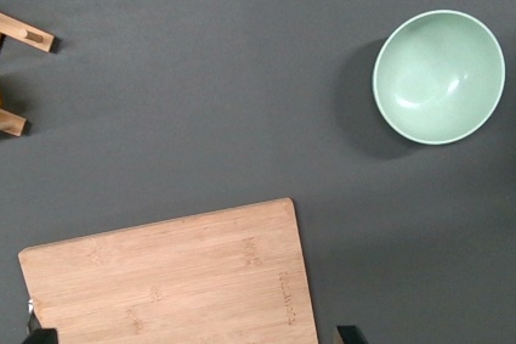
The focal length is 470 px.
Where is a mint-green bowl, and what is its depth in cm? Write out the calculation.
Pixel: (438, 73)
Edges: (394, 31), (484, 122)
Size in the image = √((484 − 394)² + (122 − 31)²) = 128 px
Actual size ≈ 13.4 cm
Depth = focal length × actual size ÷ size in the image = 470 × 13.4 ÷ 128 = 49.2 cm
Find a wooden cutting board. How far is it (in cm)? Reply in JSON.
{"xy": [182, 313], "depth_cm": 56.7}
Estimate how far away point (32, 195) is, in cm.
55.6
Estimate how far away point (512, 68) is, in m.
0.53
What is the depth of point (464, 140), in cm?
54.2
